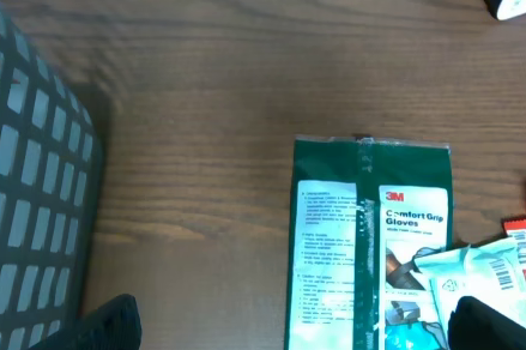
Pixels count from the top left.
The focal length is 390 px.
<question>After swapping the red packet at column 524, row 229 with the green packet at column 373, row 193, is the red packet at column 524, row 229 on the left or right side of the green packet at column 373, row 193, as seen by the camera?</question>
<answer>Left</answer>
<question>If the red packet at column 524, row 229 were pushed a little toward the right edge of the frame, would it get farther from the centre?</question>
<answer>Yes</answer>
